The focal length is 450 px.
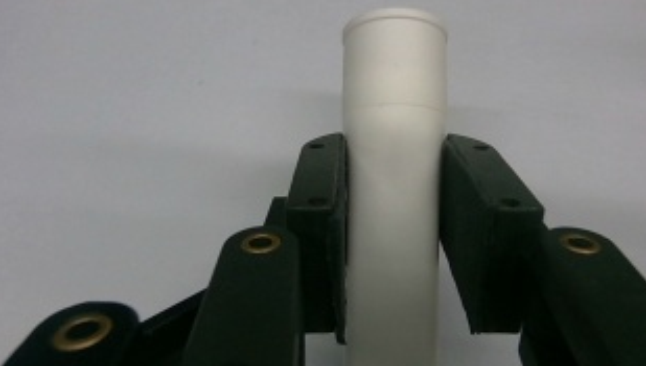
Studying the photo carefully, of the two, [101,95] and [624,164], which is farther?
[101,95]

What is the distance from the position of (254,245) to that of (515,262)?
4.3 cm

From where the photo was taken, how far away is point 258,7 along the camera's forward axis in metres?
0.184

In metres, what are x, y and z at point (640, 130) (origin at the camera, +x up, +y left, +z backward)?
(0.017, -0.103, -0.138)

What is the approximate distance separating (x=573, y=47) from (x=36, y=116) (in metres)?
0.190

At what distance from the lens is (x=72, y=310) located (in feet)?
0.213

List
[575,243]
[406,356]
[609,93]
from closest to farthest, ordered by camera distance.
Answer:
1. [575,243]
2. [406,356]
3. [609,93]

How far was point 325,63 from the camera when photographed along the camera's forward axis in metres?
0.165

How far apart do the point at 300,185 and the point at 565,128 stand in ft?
0.338

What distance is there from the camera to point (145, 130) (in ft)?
0.506

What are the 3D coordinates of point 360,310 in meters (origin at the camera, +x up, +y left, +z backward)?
(-0.026, -0.008, -0.092)

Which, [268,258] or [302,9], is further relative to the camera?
[302,9]

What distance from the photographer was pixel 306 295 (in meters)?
0.079

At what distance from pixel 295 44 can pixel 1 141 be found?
103mm

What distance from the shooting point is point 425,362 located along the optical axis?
0.089 metres

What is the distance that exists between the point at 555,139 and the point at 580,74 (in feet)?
0.106

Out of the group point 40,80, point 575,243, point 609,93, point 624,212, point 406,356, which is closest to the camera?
point 575,243

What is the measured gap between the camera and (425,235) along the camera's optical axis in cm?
9.3

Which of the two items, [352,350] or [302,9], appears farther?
[302,9]

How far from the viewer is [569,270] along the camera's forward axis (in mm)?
61

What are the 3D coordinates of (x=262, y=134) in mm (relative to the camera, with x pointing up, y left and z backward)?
(15, 19, -149)

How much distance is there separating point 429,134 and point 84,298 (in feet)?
0.327

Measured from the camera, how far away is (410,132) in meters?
0.093
